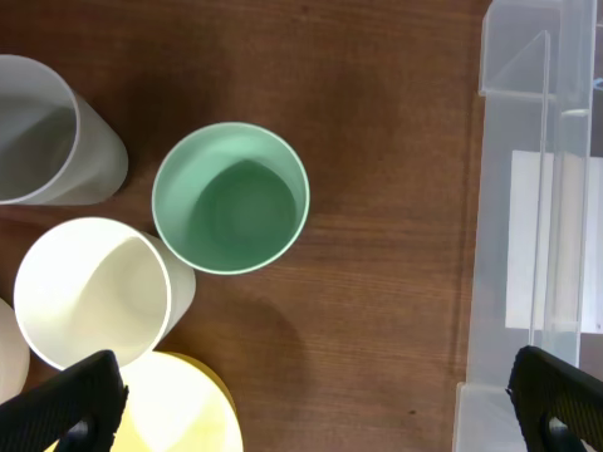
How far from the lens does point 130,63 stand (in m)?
0.30

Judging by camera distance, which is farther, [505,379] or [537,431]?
[505,379]

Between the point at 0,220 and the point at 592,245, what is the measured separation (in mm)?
418

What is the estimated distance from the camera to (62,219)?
0.29m

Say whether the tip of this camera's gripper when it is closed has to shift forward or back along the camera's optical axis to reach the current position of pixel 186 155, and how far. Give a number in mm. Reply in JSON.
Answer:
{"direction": "forward", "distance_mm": 122}

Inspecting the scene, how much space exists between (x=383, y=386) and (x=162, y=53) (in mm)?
284

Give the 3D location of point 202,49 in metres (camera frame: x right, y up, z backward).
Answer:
(-0.071, 0.129, -0.300)

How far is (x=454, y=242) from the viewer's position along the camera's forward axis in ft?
0.93

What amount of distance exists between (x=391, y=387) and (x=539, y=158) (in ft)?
0.64

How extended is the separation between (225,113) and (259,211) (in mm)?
76

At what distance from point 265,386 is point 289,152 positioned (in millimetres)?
164

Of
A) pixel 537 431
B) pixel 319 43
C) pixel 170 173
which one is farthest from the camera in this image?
pixel 319 43

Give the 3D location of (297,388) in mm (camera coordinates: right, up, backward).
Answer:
(-3, -111, -278)

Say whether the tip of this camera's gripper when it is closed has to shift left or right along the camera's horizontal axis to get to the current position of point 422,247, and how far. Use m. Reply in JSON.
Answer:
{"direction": "right", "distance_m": 0.082}

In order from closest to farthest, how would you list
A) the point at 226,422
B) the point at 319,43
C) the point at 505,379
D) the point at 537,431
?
1. the point at 537,431
2. the point at 226,422
3. the point at 505,379
4. the point at 319,43

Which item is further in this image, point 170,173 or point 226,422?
point 226,422

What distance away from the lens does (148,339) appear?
0.24 metres

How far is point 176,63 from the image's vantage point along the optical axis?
30.0 centimetres

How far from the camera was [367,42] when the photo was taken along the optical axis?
0.30 metres

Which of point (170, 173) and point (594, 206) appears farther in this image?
point (594, 206)

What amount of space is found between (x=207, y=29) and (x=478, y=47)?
0.653ft

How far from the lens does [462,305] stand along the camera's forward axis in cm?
27.9

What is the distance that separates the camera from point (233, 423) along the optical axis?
237 millimetres

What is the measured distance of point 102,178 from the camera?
0.833ft

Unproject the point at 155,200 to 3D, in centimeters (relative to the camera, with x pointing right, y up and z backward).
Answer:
(-7.2, 1.3, -20.5)

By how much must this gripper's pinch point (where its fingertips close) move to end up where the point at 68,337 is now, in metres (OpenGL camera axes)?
(-0.127, -0.025, -0.125)

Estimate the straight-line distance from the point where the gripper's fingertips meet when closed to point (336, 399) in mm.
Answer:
202
